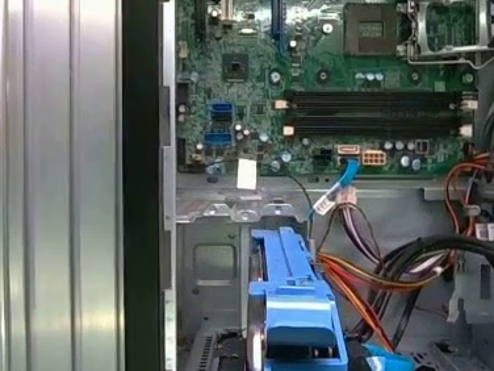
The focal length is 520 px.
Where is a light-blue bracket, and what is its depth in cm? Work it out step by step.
Pixel: (304, 369)
Endpoints: (266, 351), (344, 344)
Span in the image = sqrt((344 - 266)**2 + (351 - 344)**2) = 78 px
Physical span ~ 2.0 cm
Depth = focal length * physical span / span in the image = 520 * 2.0 / 78 = 13.3 cm
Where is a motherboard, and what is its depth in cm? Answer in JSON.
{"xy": [298, 82], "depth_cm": 42.2}
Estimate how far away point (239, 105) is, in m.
0.422
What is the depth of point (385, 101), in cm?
41.7
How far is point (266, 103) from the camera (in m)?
0.422
